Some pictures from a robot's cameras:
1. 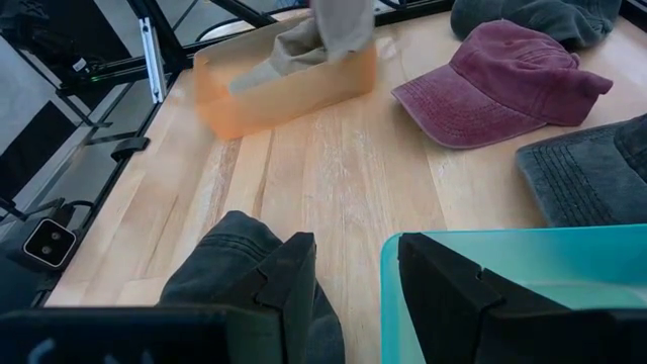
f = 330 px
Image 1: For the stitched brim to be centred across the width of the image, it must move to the left.
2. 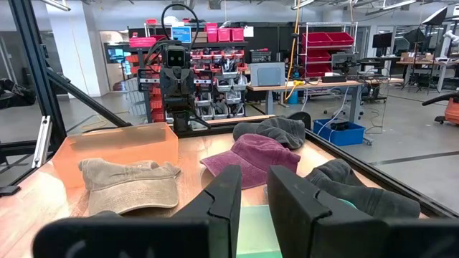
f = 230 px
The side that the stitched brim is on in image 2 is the left.
